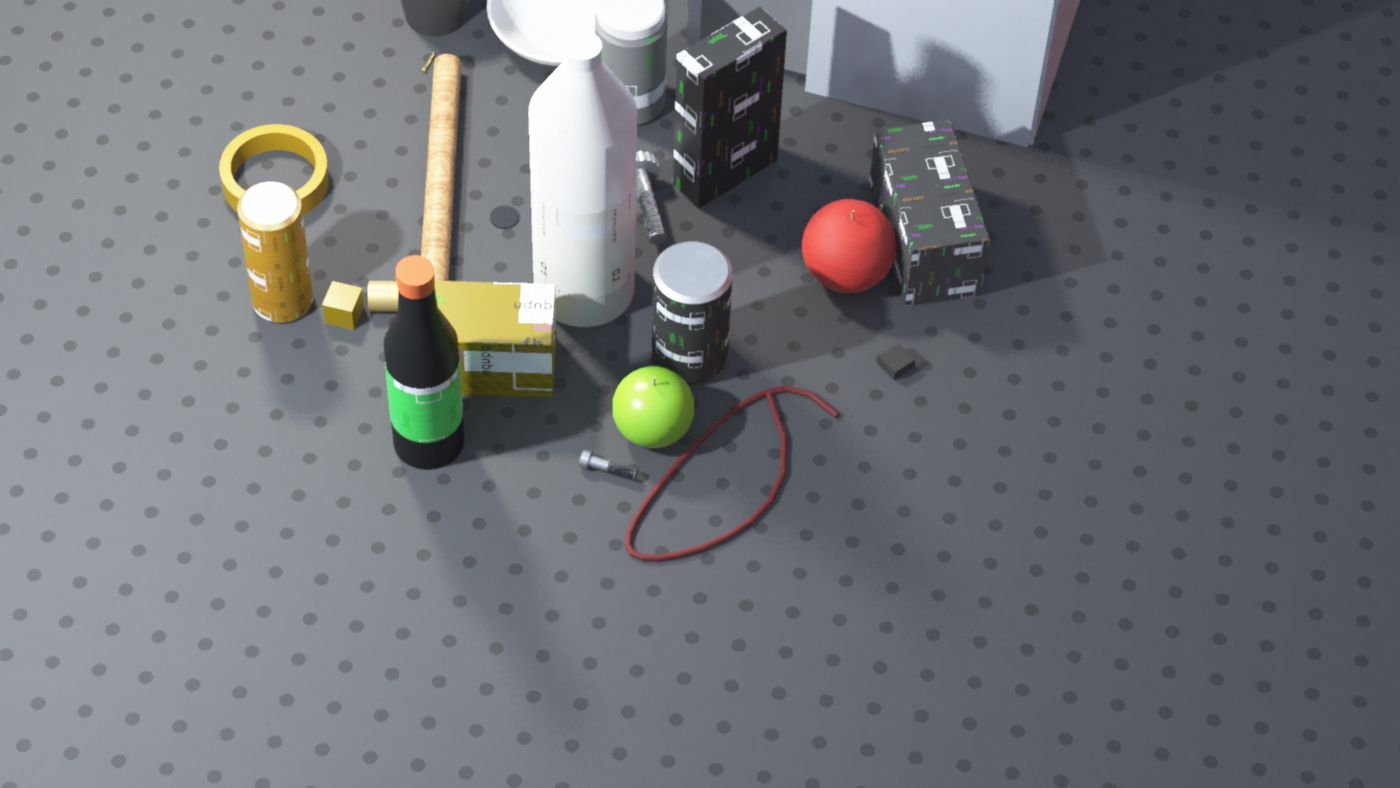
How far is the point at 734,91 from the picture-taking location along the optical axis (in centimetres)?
255.2

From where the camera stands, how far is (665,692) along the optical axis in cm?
235.4

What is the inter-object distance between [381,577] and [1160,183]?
0.805 metres

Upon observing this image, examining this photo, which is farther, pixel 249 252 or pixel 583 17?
pixel 583 17

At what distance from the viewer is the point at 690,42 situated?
2747mm

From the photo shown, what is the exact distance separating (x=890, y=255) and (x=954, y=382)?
0.124 m

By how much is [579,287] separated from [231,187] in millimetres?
339

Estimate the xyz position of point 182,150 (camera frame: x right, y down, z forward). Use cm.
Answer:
(-46.8, -22.0, 267.1)

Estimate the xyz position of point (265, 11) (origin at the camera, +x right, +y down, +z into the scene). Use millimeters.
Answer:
(-408, -359, 2773)

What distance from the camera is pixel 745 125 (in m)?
2.603

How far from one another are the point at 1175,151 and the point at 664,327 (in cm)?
54.3

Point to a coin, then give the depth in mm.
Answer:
(504, 217), 2633 mm

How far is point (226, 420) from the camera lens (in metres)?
2.497

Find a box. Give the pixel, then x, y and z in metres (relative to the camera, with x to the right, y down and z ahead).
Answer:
(728, 106), at (0.025, -0.249, 2.562)

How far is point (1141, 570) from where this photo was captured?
2434mm

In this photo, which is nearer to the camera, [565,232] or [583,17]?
[565,232]

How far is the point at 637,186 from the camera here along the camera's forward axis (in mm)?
2630

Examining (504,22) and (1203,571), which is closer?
(1203,571)

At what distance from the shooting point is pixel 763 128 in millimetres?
2627
